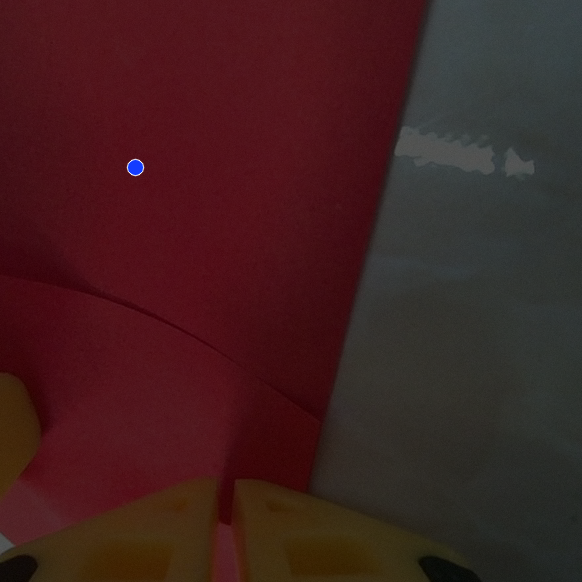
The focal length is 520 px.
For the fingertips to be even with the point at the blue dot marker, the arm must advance 0.6 inches.
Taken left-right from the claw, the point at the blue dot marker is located 0.6 inches left.
